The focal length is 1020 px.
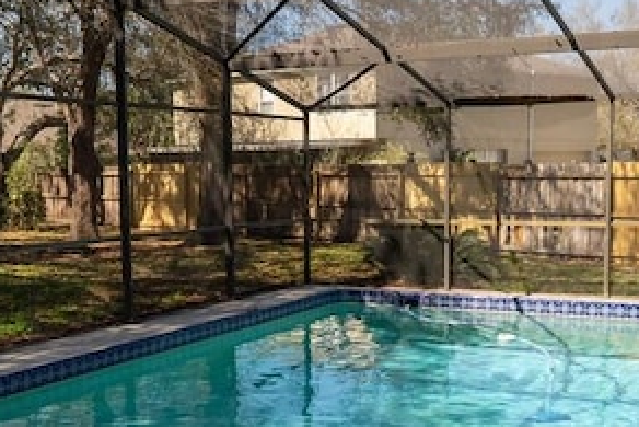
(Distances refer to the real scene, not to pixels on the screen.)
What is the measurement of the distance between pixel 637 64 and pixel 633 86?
49cm

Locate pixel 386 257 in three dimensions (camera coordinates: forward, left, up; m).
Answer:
(12.50, -0.81, -0.54)

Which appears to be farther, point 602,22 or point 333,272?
point 333,272

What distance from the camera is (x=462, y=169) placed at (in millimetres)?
14456

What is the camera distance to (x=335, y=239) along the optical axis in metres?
16.4

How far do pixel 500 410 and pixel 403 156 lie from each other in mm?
17406

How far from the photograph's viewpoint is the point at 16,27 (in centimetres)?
1299

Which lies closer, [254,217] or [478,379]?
[478,379]

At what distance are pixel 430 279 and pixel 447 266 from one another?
530 millimetres

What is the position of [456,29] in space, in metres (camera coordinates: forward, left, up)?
(9.39, -1.21, 1.62)

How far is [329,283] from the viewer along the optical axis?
40.6 ft

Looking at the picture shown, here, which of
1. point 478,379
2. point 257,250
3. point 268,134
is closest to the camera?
point 478,379

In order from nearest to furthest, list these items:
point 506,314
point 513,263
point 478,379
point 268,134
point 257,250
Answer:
point 478,379
point 506,314
point 513,263
point 257,250
point 268,134

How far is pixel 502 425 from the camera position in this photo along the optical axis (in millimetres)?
6453

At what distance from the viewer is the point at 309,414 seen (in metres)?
6.74

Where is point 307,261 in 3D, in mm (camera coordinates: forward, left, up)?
(11943, 146, -568)

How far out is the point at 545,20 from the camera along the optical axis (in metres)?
8.92

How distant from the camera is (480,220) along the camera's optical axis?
13.7 metres

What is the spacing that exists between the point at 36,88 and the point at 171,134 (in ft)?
10.1

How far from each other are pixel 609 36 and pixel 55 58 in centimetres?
776

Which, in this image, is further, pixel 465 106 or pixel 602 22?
pixel 465 106

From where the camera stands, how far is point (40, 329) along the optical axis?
9.20m

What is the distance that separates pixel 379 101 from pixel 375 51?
5.74 feet
